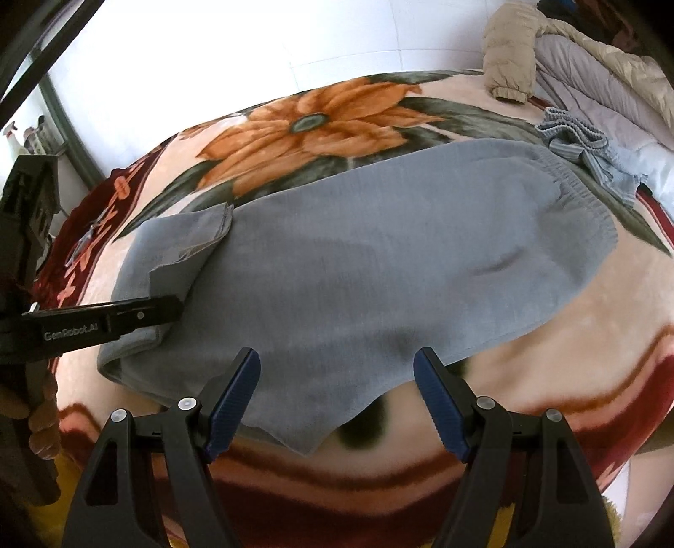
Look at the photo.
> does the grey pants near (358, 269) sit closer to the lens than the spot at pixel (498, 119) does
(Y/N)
Y
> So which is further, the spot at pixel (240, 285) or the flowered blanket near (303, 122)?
The flowered blanket near (303, 122), by depth.
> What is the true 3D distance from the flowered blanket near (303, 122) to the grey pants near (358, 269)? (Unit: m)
Around 0.411 metres, point to point.
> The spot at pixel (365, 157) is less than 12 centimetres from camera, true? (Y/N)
N
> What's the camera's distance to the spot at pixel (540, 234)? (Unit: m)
Looks like 0.148 metres.
